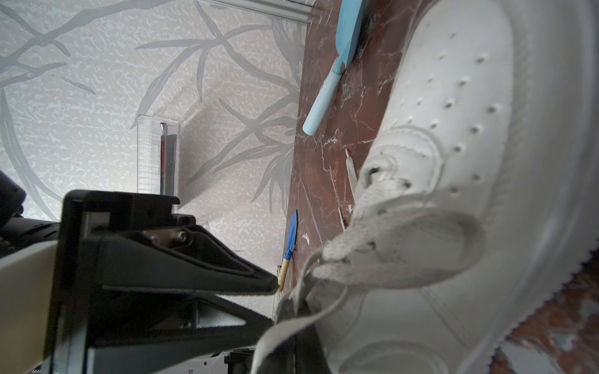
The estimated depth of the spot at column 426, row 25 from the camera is 9.2 centimeters.
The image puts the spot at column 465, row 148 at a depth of 6.6 centimeters.
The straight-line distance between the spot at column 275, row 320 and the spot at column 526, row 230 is 9.2 centimeters.
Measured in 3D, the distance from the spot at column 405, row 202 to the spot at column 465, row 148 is 2.3 centimeters.
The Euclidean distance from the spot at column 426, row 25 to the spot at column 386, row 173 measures 6.7 centimeters.
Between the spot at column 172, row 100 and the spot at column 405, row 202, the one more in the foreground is the spot at column 405, row 202.
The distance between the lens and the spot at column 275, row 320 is 8.6 centimeters.
